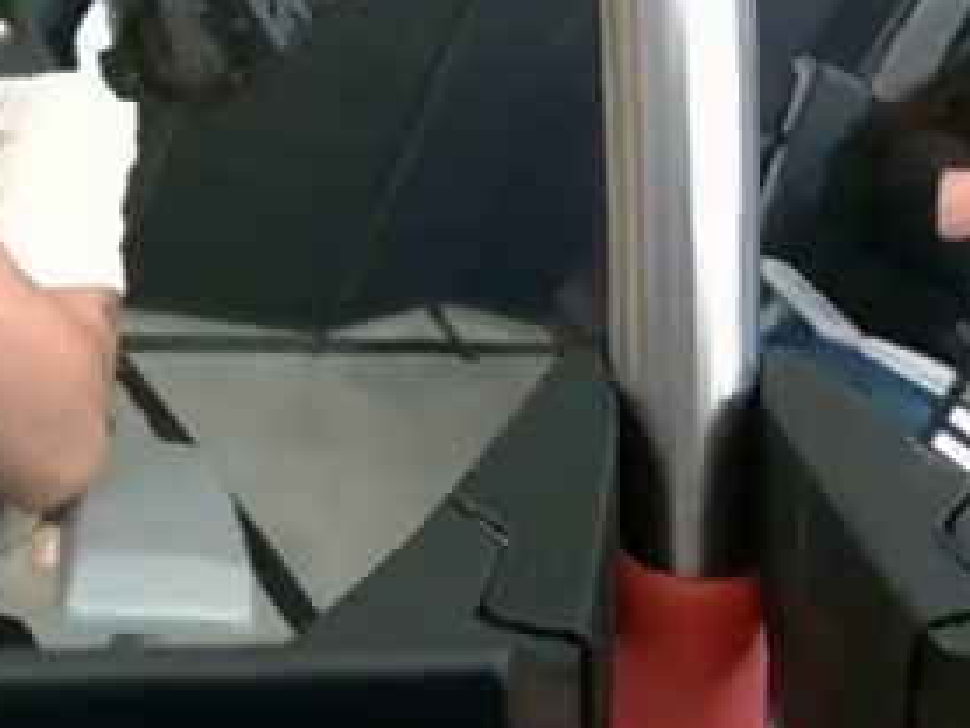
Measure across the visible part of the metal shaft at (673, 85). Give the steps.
Real size ≈ 1.2 cm
Edge pixels: (602, 89), (753, 82)
Size in pixels = √((753 - 602)² + (89 - 82)²) = 151 px
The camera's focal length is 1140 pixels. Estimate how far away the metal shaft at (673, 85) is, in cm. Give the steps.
Distance from the camera = focal length × real size / size in pixels = 1140 × 1.2 / 151 = 9.1 cm
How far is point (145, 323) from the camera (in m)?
2.525
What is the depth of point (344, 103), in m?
2.579
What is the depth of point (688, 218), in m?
0.091
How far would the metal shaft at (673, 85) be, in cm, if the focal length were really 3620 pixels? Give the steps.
Distance from the camera = focal length × real size / size in pixels = 3620 × 1.2 / 151 = 28.8 cm
